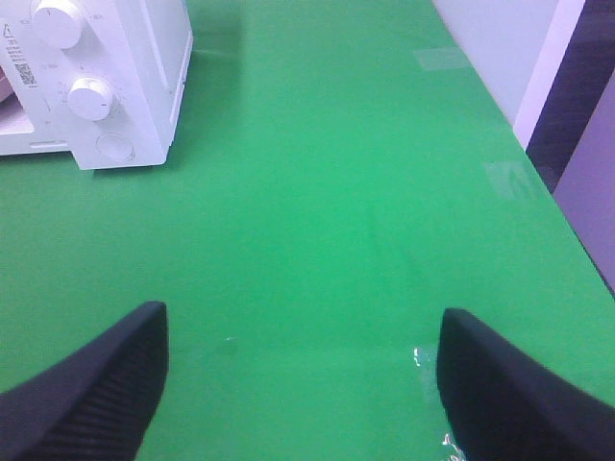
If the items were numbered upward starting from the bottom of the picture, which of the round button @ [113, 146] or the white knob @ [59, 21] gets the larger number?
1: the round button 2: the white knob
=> 2
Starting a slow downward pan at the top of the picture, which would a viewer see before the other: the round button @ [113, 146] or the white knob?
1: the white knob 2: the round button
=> 1
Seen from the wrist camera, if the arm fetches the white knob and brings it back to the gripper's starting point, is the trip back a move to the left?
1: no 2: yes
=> 1
